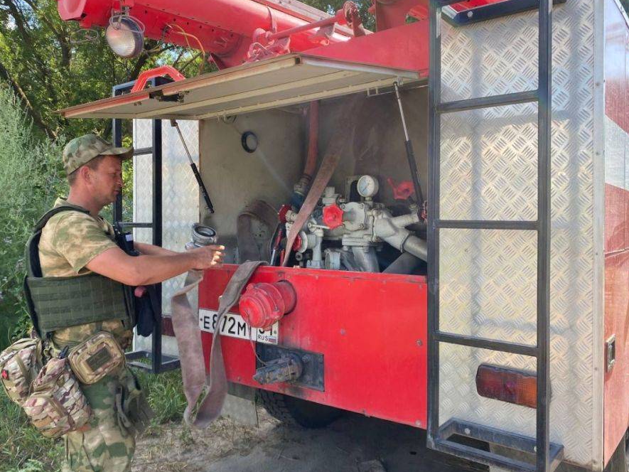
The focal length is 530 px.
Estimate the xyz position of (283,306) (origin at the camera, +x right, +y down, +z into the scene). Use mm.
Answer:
(-154, 355, 2679)

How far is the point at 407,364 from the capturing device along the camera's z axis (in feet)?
7.66

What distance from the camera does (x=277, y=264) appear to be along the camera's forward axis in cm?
333

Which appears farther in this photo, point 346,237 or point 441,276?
point 346,237

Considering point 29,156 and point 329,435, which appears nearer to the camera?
point 329,435

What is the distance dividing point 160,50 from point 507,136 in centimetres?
874

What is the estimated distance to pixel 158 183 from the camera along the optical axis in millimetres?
3259

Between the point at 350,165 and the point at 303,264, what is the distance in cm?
98

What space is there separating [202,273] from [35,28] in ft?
31.4

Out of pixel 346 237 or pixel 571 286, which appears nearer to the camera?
pixel 571 286

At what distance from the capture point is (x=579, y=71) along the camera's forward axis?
6.28ft

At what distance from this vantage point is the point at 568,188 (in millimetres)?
1924

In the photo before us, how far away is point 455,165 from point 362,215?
966mm

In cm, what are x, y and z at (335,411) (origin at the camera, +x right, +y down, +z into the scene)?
(16, 137, 418)

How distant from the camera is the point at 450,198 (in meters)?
2.13

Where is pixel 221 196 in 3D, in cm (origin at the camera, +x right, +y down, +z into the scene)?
(-62, -26, 352)

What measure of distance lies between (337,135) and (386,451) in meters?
2.24

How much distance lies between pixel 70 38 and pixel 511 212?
1009cm

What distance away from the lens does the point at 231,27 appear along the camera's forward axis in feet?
11.2

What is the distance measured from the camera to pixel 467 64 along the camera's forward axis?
2097 mm

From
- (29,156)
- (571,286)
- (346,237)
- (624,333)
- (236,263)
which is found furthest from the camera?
(29,156)

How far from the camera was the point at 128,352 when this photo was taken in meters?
3.68

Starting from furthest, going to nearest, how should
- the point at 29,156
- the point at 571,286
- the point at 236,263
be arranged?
the point at 29,156
the point at 236,263
the point at 571,286
